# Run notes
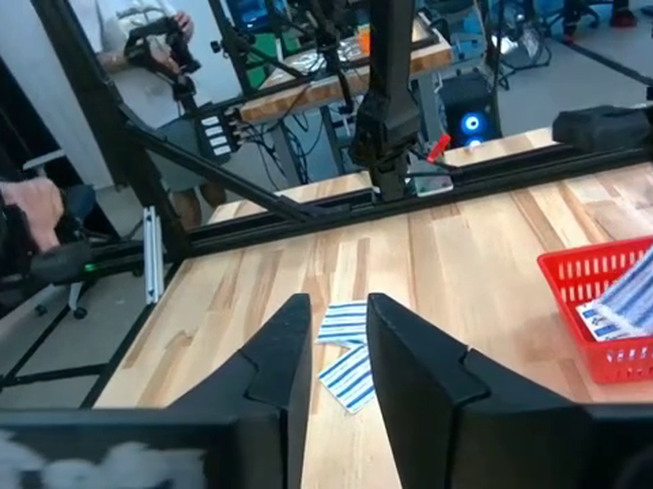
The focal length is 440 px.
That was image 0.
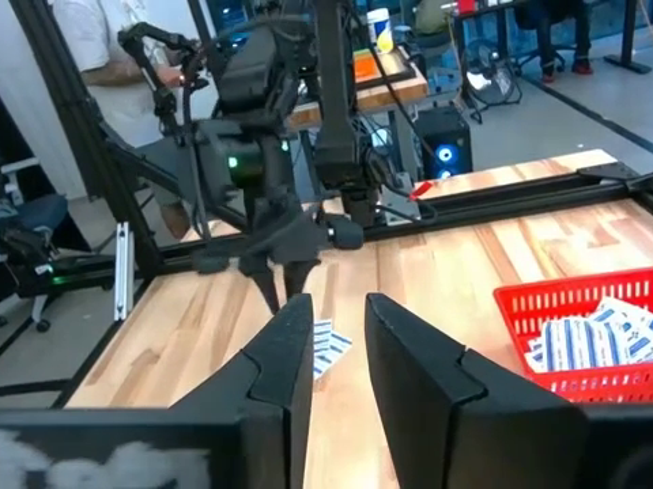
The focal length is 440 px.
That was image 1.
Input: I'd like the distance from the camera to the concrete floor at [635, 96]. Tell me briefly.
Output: Around 345.7 centimeters.
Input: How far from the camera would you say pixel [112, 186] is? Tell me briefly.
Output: Around 66.0 centimeters.
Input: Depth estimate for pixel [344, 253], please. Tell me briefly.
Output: Close to 67.0 centimeters.
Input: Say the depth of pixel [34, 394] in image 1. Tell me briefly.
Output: 192.8 centimeters or so.
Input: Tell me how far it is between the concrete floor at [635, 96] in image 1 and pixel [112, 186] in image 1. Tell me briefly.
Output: They're about 401.4 centimeters apart.
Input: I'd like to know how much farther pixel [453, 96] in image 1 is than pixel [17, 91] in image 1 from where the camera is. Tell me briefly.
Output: Pixel [453, 96] in image 1 sits 82.0 centimeters further back.
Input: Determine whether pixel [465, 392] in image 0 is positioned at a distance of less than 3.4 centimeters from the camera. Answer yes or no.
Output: no
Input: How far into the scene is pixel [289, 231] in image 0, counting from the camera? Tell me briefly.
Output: Around 69.9 centimeters.
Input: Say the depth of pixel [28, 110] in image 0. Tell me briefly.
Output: Approximately 300.2 centimeters.
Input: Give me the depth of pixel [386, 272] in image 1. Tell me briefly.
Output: Around 60.1 centimeters.
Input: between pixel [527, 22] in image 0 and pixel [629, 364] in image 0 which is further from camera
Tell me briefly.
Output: Pixel [527, 22] in image 0 is further away.
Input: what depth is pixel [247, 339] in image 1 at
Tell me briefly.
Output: Roughly 54.4 centimeters.
